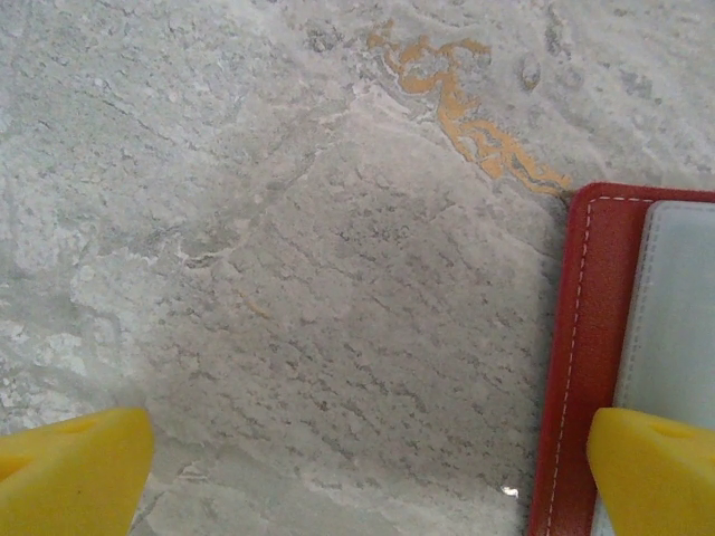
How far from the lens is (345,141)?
102 millimetres

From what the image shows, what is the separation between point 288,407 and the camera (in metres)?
0.108

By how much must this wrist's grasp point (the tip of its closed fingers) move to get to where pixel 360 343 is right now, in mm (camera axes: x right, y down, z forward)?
(-2, -17, 13)

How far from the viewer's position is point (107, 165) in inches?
4.21

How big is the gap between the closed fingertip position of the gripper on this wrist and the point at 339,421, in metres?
0.016

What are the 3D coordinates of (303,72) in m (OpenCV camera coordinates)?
(-0.014, -0.046, 0.102)

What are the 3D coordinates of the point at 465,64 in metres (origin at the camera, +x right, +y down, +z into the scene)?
(0.023, -0.047, 0.099)

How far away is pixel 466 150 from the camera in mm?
100

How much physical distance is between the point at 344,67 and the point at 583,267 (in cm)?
7.0

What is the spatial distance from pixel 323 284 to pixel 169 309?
0.039 meters

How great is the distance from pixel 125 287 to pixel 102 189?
25mm

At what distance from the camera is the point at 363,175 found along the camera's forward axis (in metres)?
0.103

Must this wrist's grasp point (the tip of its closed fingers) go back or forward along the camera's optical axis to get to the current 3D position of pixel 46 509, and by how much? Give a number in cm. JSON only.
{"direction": "back", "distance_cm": 2.8}

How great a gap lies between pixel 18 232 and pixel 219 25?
0.073 m

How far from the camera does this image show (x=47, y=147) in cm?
10.8

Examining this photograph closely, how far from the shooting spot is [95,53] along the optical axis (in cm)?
10.5

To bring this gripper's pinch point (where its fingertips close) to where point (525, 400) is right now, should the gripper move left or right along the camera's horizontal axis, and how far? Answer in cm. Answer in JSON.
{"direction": "right", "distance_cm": 3.7}

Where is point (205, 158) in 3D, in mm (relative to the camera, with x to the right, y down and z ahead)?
(-38, -27, 105)

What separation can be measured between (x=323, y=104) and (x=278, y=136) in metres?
0.013

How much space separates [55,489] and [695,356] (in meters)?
0.122

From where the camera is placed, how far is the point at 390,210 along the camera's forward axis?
0.103 metres

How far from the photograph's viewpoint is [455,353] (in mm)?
104
